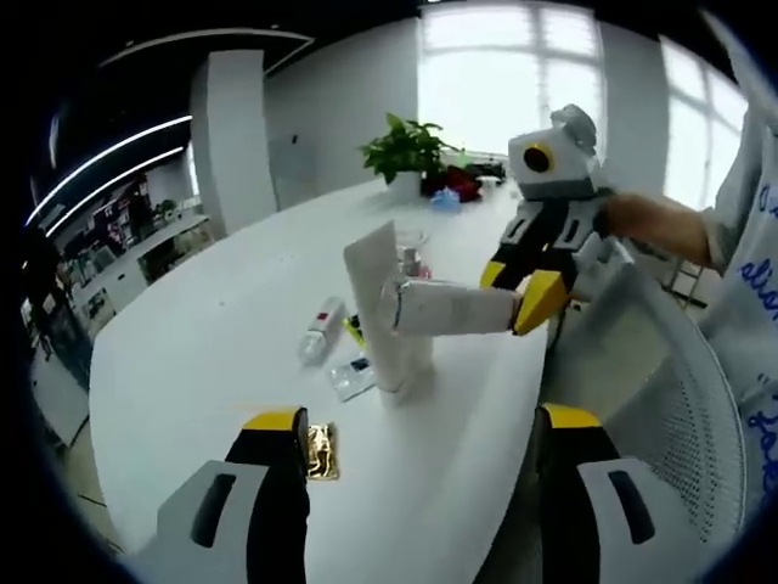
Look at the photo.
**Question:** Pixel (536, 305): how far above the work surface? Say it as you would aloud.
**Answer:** one hundred fifty-four millimetres

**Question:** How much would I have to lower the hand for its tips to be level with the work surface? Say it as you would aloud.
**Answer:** one hundred thirty-four millimetres

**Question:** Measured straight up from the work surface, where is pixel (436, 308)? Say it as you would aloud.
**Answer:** one hundred sixty-nine millimetres

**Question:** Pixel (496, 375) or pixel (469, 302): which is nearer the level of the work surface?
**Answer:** pixel (496, 375)

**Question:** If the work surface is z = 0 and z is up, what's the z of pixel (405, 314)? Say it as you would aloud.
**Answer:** one hundred seventy-one millimetres

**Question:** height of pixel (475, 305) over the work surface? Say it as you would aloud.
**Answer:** one hundred sixty-one millimetres

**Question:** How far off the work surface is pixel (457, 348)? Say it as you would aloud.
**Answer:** zero millimetres

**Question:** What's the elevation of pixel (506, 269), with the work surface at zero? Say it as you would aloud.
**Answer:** one hundred fifty-three millimetres

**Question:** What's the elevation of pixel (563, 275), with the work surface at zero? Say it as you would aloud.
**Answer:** one hundred sixty-nine millimetres

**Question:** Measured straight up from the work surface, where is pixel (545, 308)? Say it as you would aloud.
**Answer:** one hundred fifty millimetres

